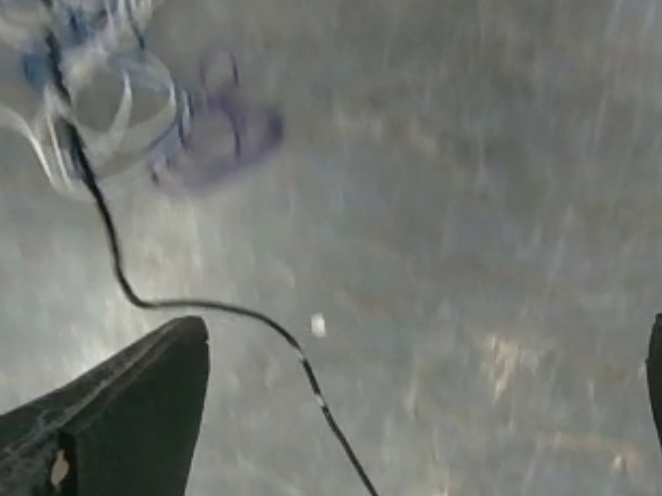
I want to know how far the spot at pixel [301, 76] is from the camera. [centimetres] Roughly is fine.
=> 41 centimetres
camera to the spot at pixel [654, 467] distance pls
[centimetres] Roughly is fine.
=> 39 centimetres
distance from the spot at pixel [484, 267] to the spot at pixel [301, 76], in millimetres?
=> 127 millimetres
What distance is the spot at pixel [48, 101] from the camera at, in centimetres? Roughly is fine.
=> 42 centimetres
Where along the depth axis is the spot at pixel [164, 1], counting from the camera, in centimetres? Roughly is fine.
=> 42 centimetres
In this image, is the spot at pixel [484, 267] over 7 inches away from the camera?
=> Yes
